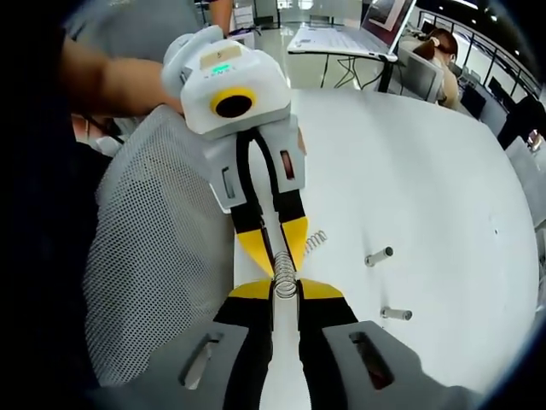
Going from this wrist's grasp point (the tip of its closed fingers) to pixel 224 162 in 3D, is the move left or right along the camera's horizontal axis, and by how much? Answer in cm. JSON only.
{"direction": "left", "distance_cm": 4.8}

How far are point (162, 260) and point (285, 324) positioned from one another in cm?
16.5

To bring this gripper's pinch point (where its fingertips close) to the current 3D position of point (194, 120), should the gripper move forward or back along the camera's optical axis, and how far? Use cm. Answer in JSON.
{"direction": "back", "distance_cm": 2.9}

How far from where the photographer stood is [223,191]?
0.14m

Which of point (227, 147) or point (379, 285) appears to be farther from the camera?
point (379, 285)

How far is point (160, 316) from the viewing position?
138 mm

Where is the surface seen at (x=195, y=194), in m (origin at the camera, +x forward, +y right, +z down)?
(0.231, -0.116, -0.010)

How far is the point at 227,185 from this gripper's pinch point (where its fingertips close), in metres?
0.09

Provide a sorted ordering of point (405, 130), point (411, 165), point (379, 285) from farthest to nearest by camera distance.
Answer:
point (405, 130), point (411, 165), point (379, 285)

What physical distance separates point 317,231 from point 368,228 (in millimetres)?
76

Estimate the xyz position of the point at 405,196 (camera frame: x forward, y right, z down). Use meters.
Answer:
(0.257, 0.216, -0.009)

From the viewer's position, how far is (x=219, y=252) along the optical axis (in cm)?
25.2

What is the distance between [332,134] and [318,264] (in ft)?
0.82

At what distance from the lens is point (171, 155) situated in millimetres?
192

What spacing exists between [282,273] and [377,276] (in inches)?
6.34

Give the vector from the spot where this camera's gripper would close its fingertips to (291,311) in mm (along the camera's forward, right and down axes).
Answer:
(69, 10, 74)

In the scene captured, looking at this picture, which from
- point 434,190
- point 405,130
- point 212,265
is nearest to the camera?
point 212,265

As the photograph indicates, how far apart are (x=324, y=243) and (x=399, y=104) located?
1.599 feet

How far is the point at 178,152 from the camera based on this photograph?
0.20 m

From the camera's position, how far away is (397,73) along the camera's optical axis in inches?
27.27

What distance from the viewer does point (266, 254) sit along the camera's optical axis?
0.14m

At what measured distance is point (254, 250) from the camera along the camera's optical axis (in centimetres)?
14.2

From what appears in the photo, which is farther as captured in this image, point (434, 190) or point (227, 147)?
point (434, 190)

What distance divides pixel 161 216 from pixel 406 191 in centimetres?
37.0

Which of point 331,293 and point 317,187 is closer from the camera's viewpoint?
point 331,293

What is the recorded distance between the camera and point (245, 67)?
7.2cm

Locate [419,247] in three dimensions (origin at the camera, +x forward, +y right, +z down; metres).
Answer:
(0.213, 0.216, 0.071)
